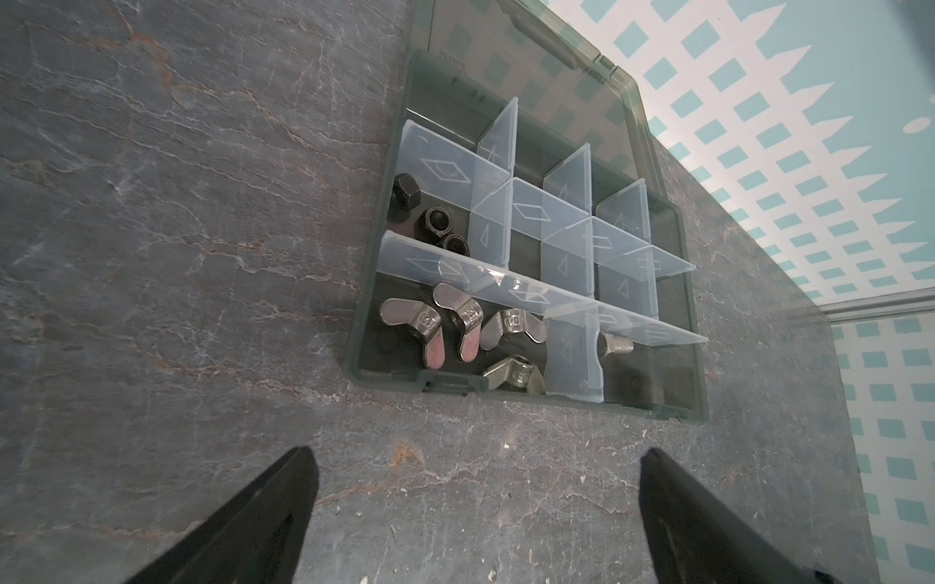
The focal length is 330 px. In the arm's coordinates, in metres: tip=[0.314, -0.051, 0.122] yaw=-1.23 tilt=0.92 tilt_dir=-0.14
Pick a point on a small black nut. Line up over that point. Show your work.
Small black nut: at (407, 193)
Where the gripper would land: (368, 435)
Offset right in the image ≈ 0.007 m
Offset up in the image ≈ 0.136 m
Image right, in the arm's axes = (cos(yaw), sin(yaw)) = (cos(-1.23), sin(-1.23)) = (0.334, -0.942)
Image up, in the arm's axes = (-sin(yaw), cos(yaw)) = (0.942, 0.334)
Move = offset right × image right + offset up × image up = 0.007 × (0.334, -0.942) + 0.136 × (0.942, 0.334) = (0.130, 0.039) m
Goal = tip + move = (0.314, -0.051) + (0.130, 0.039) = (0.444, -0.012) m
Distance to move = √(0.130² + 0.039²) = 0.136 m
Lined up to begin with (within 0.02 m)? 0.136 ≥ 0.02, so no
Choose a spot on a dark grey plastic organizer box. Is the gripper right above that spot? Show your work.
Dark grey plastic organizer box: at (560, 258)
Where the gripper would land: (368, 435)
Offset right in the image ≈ 0.134 m
Offset up in the image ≈ 0.117 m
Image right, in the arm's axes = (cos(yaw), sin(yaw)) = (cos(-1.23), sin(-1.23)) = (0.334, -0.942)
Image up, in the arm's axes = (-sin(yaw), cos(yaw)) = (0.942, 0.334)
Move = offset right × image right + offset up × image up = 0.134 × (0.334, -0.942) + 0.117 × (0.942, 0.334) = (0.155, -0.087) m
Goal = tip + move = (0.314, -0.051) + (0.155, -0.087) = (0.469, -0.138) m
Distance to move = √(0.155² + (-0.087)²) = 0.178 m
Lined up (within 0.02 m)? 0.178 ≥ 0.02, so no
